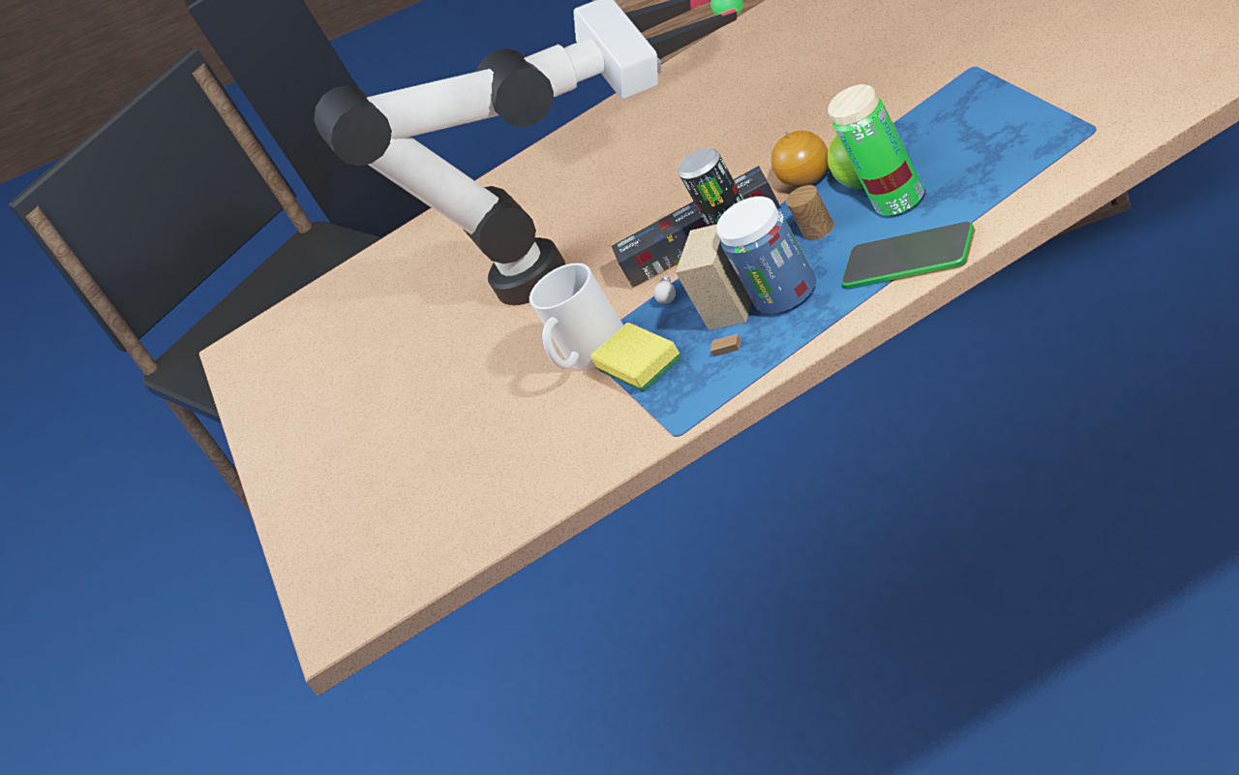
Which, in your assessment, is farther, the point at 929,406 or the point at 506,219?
the point at 929,406

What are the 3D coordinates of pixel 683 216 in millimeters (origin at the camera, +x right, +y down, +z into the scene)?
(77, -204, 2850)

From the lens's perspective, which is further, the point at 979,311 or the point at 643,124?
the point at 979,311

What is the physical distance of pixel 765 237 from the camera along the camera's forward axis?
2618 mm

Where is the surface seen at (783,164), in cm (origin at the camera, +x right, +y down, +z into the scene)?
(19.4, -26.4, 281.8)

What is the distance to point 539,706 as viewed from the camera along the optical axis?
3.706 m

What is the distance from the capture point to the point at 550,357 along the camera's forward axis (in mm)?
2727

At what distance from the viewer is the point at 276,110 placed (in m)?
4.153

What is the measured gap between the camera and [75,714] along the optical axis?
14.059 ft

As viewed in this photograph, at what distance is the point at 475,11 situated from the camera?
577.6 centimetres

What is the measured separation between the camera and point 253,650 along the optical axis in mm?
4179

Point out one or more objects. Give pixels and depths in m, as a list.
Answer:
- bulb (665, 291): 2.784 m
- jar (876, 150): 2.659 m

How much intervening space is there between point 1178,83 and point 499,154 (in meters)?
2.652

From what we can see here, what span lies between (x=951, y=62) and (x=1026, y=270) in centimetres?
110.5

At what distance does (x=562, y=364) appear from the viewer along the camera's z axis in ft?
8.978

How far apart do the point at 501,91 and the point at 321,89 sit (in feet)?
4.671

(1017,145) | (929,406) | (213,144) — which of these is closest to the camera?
(1017,145)

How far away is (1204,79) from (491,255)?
86.6 cm
